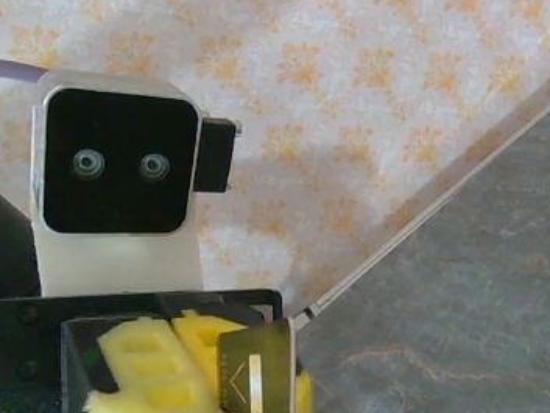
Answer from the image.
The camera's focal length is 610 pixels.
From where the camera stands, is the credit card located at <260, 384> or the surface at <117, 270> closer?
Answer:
credit card located at <260, 384>
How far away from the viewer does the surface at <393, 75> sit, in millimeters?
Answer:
746
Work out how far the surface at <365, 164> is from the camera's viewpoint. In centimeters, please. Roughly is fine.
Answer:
77
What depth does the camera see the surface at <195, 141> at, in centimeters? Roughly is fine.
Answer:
17
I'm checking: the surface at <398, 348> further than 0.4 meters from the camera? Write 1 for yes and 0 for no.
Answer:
1
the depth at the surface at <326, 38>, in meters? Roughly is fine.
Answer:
0.71
